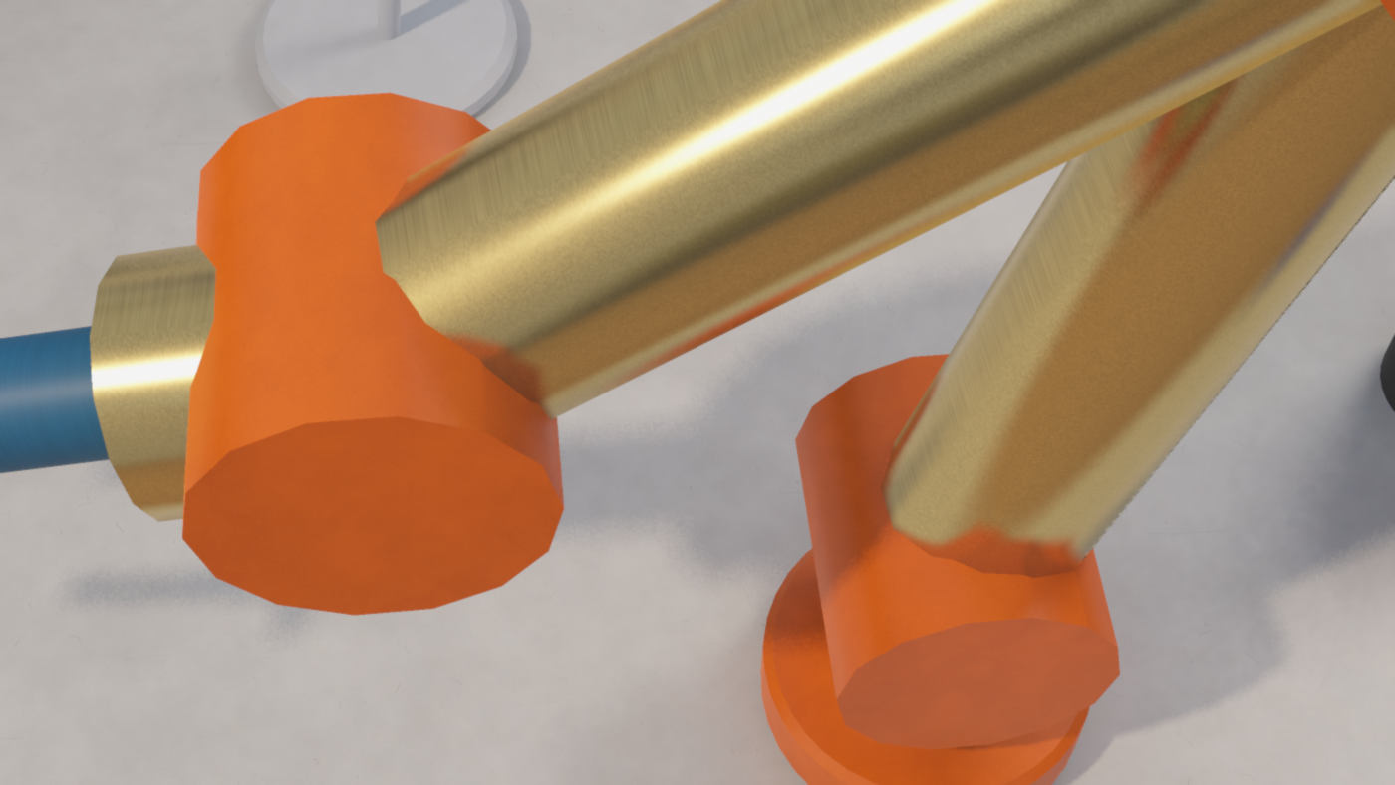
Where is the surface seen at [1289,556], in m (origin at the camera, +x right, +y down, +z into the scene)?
(0.270, 0.075, 0.916)

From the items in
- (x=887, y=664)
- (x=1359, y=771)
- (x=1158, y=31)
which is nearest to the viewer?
(x=1158, y=31)

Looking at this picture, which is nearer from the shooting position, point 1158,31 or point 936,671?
point 1158,31

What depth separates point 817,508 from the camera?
778mm

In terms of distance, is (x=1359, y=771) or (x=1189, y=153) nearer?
(x=1189, y=153)

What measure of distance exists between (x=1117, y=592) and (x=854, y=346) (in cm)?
17.6

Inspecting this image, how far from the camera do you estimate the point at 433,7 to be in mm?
1084

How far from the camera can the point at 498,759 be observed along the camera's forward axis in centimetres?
85.5

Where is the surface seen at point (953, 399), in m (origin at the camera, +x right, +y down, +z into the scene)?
(0.088, 0.003, 0.689)

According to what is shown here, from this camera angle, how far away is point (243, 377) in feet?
1.783

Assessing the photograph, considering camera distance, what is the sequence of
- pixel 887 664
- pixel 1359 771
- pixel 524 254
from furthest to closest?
pixel 1359 771 > pixel 887 664 > pixel 524 254

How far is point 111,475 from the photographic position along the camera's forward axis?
0.934 m

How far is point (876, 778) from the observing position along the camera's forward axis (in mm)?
815

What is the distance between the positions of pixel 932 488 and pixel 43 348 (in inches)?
11.91

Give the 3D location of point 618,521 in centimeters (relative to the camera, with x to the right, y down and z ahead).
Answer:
(-3.6, 5.9, 92.3)

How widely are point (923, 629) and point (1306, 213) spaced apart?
221 millimetres

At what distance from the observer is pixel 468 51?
1.066 meters

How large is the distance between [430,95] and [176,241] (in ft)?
0.494

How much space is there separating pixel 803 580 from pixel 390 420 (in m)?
0.369

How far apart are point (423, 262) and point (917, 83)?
0.144m

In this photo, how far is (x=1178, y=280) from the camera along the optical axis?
1.931 ft

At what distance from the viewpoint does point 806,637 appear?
85.1 cm
